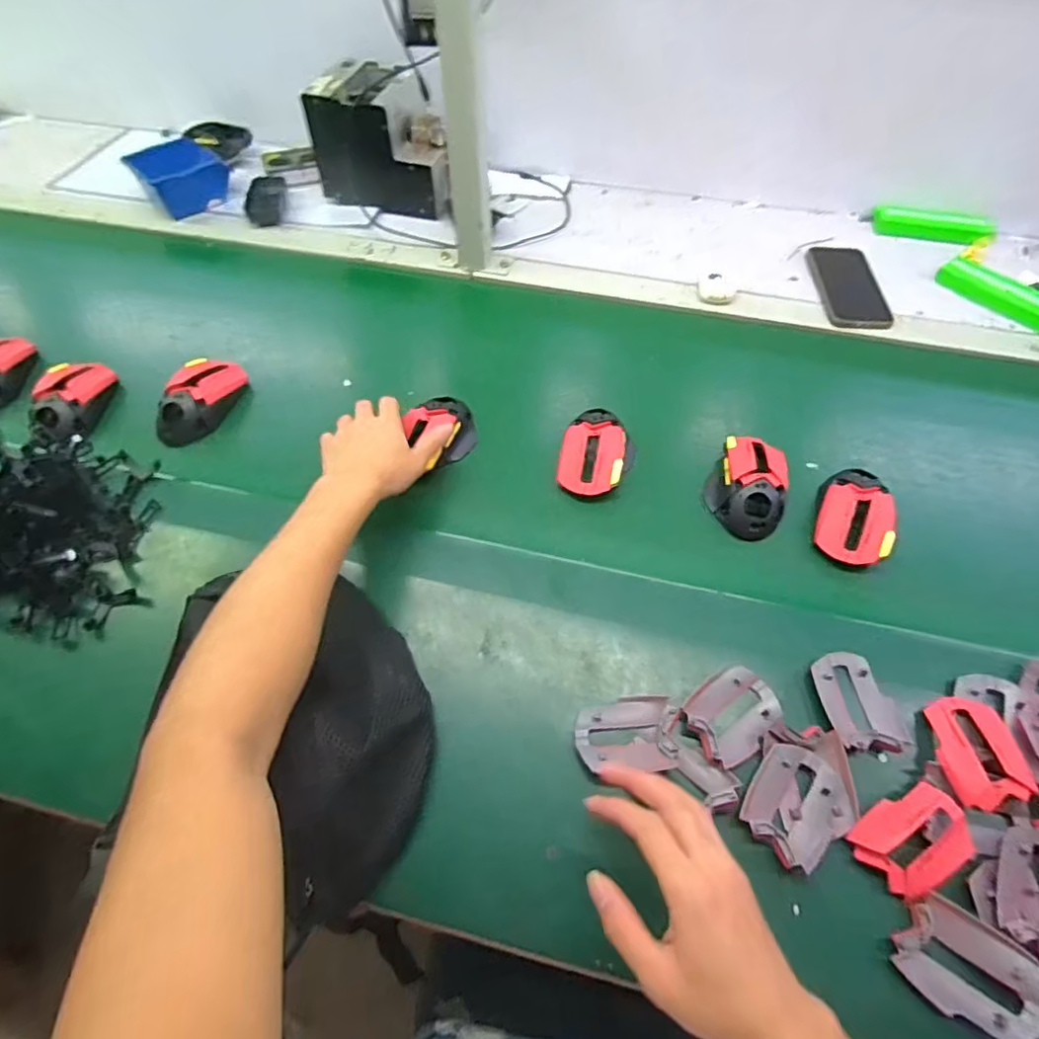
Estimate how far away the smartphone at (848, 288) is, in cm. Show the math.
Opposite edges: (828, 246), (865, 329)
Real size parallel to the image plane ~ 12.0 cm
Apparent size = sqrt((865 - 828)**2 + (329 - 246)**2) = 91 px
Focal length ~ 600 px
Distance = focal length * real size / apparent size = 600 * 12.0 / 91 = 79.1 cm
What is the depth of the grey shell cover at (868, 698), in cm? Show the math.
Opposite edges: (829, 653), (894, 752)
Real size parallel to the image plane ~ 9.6 cm
Apparent size = sqrt((894 - 829)**2 + (752 - 653)**2) = 118 px
Distance = focal length * real size / apparent size = 600 * 9.6 / 118 = 48.8 cm
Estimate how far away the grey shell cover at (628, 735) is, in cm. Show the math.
Opposite edges: (573, 743), (673, 743)
Real size parallel to the image plane ~ 7.9 cm
Apparent size = 673 - 573 = 100 px
Distance = focal length * real size / apparent size = 600 * 7.9 / 100 = 47.4 cm
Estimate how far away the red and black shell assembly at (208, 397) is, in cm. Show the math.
Opposite edges: (232, 362), (164, 445)
Real size parallel to the image plane ~ 12.2 cm
Apparent size = sqrt((232 - 164)**2 + (445 - 362)**2) = 107 px
Distance = focal length * real size / apparent size = 600 * 12.2 / 107 = 68.4 cm
